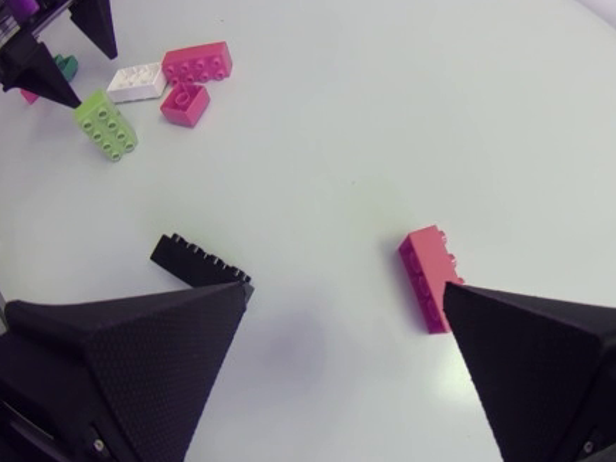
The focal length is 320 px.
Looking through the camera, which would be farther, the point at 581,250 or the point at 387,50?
the point at 387,50

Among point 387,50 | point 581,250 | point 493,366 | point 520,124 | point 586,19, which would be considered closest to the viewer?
point 493,366

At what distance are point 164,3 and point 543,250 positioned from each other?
544 millimetres

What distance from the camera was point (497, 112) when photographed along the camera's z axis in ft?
0.796

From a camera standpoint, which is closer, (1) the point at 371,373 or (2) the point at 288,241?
(1) the point at 371,373

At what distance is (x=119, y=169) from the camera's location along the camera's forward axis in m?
0.252

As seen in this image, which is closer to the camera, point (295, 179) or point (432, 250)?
point (432, 250)

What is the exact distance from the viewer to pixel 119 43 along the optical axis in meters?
0.325

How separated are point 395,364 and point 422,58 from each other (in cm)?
27.3

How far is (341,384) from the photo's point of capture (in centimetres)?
18.5

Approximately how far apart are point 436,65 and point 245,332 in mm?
285

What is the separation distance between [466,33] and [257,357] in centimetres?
38.0

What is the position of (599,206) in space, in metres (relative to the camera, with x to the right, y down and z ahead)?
(0.264, -0.017, 0.204)

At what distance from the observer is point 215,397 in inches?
7.36

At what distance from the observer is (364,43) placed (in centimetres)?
28.0

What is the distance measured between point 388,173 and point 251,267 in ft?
0.389

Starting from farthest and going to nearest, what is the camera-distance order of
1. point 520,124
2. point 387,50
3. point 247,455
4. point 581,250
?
point 387,50, point 520,124, point 581,250, point 247,455

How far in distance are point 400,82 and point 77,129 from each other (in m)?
0.343

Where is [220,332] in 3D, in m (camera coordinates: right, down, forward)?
(-0.029, 0.032, 0.097)

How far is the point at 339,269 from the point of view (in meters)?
0.209

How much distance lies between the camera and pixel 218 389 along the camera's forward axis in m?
0.189

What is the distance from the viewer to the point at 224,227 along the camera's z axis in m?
0.225

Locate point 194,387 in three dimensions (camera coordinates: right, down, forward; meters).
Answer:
(-0.033, 0.045, 0.081)
